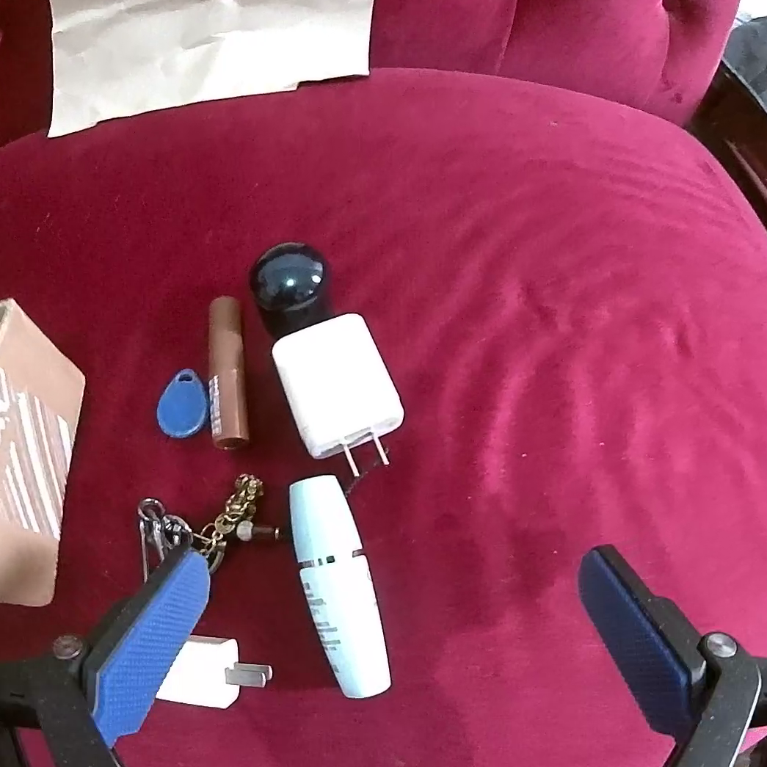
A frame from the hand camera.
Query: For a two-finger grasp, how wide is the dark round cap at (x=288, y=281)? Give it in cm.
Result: 3.5 centimeters
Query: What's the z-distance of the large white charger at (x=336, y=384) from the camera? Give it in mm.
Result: 185 millimeters
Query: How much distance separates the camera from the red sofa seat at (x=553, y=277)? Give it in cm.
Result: 24.7 centimeters
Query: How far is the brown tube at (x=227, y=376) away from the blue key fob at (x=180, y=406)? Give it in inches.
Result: 1.2 inches
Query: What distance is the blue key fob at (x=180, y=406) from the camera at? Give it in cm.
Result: 19.8 centimeters
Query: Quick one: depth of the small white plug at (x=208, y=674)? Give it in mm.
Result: 140 millimeters
